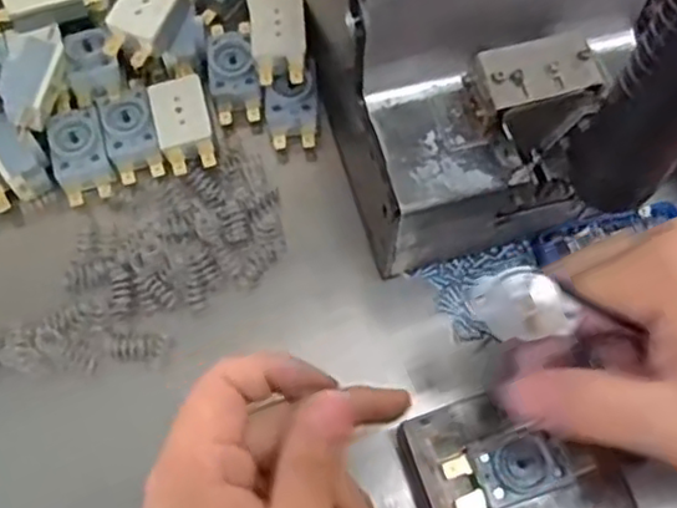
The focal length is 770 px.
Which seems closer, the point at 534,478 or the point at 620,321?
the point at 620,321

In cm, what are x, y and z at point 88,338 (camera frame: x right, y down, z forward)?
(-11.6, 3.9, 35.8)

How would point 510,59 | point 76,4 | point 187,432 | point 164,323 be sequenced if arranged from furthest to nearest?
1. point 76,4
2. point 164,323
3. point 510,59
4. point 187,432

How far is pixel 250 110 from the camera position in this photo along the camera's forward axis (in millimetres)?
402

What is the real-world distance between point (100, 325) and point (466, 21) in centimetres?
21.1

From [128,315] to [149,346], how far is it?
0.067ft

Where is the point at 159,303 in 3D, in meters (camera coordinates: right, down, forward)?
(-0.084, 0.023, 0.364)

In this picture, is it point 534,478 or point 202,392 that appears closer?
point 202,392

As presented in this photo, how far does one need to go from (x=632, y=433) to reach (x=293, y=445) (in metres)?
0.11

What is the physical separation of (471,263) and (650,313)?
125mm

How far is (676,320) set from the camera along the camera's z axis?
0.819ft

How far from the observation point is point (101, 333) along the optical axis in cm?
35.8

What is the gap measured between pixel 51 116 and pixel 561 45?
0.819 ft

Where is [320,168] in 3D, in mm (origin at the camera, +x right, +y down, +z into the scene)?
(-10, -45, 409)

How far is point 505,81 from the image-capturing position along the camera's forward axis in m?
0.29

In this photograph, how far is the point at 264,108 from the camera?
395 millimetres

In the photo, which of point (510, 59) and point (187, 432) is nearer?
point (187, 432)

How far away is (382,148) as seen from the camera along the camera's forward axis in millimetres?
311

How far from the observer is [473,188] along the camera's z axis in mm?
304

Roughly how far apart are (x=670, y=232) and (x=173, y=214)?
230 millimetres

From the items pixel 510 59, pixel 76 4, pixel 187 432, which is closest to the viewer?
pixel 187 432

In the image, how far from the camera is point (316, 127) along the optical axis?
1.333 ft

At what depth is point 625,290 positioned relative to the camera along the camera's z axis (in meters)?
0.26
